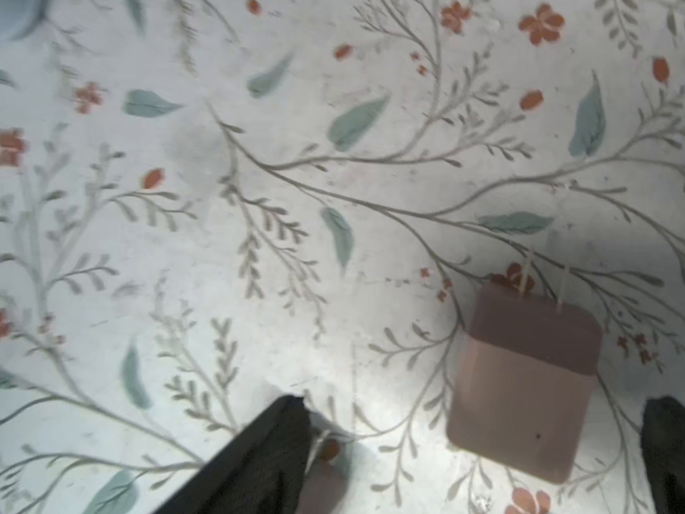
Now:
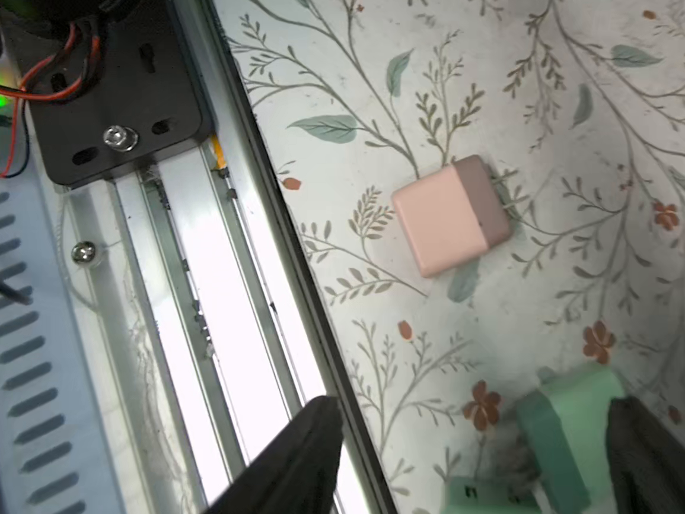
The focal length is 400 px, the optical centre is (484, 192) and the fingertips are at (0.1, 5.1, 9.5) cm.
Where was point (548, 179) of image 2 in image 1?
[354, 362]
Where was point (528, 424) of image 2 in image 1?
out of view
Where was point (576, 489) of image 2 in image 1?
out of view
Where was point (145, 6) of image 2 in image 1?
out of view
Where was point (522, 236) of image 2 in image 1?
[368, 457]
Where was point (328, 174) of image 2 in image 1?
out of view
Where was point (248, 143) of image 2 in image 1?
out of view
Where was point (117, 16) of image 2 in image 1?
out of view
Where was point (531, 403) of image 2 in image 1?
out of view
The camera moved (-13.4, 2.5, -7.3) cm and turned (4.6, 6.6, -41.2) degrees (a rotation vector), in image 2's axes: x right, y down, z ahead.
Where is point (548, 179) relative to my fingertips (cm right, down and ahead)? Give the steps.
Same point in image 1: (354, 362)
Lens distortion: small
Without the rotation = (354, 362) rotated by (-4.6, -6.6, 41.2) degrees = (200, 252)
Shift in x = 200 - 548 = -348 px
Pixels from centre = 200 - 484 = -284 px
Depth = (focal length · move right - pixels from centre · move ahead) / shift = (400 · (-13.4) - (-284) · (-7.3)) / (-348) = (-5360 - 2073.2) / (-348) = -7433.2 / (-348) = 21.4 cm
Right of the camera = (x - centre x) · depth / focal length = (548 - 484) · 21.4 / 400 = 3.4 cm
Down from the camera = (y - centre y) · depth / focal length = (179 - 192) · 21.4 / 400 = -0.7 cm
From the fingertips = (right, down, depth) - fingertips = (3.4, -0.7, 21.4) - (0.1, 5.1, 9.5) = (3.3, -5.8, 11.9) cm
If I closed now, would that point be between the fingertips? no
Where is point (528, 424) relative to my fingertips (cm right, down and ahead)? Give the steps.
Same point in image 1: out of view, so can't triangulate
Depth ≈ 16.6 cm
Right of the camera ≈ 1.8 cm
Down from the camera ≈ 9.0 cm
From the fingertips = (right, down, depth) - fingertips = (1.8, 9.0, 16.6) - (0.1, 5.1, 9.5) = (1.7, 3.9, 7.1) cm
If I closed now, would that point be between the fingertips? no
